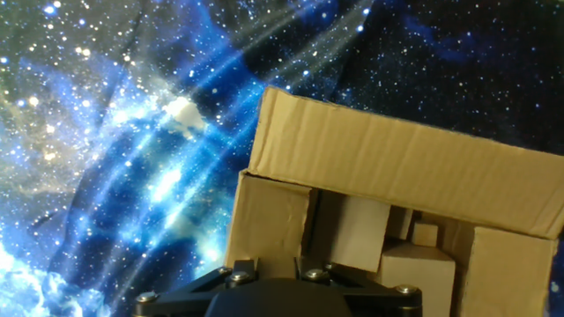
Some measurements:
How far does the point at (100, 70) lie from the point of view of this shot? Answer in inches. About 15.3 inches.
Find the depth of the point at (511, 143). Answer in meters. About 0.398 meters.
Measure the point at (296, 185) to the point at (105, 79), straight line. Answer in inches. About 9.6 inches.
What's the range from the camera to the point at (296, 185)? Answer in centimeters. About 25.3 centimeters.
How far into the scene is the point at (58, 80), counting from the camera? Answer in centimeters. About 38.8 centimeters.
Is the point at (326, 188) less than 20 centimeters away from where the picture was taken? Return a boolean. False
